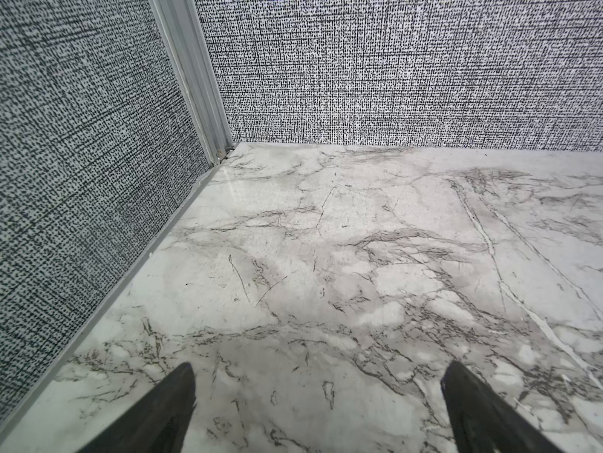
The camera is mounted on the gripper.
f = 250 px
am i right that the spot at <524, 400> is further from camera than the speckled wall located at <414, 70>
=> No.
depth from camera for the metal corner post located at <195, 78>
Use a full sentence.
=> The camera is separated from the metal corner post located at <195, 78> by 16.8in.
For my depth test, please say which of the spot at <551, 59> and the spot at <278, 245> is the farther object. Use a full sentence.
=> Of the spot at <551, 59> and the spot at <278, 245>, the one with the larger depth is the spot at <551, 59>.
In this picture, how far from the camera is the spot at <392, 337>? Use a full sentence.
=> Looking through the camera, the spot at <392, 337> is about 7.6in away.
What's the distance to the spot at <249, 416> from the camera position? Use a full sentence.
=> The range from the camera to the spot at <249, 416> is 6.6in.
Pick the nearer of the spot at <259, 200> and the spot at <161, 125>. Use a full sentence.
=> Of the spot at <259, 200> and the spot at <161, 125>, the camera is closer to the spot at <259, 200>.
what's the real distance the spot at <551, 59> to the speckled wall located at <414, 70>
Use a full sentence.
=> The real-world distance between the spot at <551, 59> and the speckled wall located at <414, 70> is approximately 6.9in.
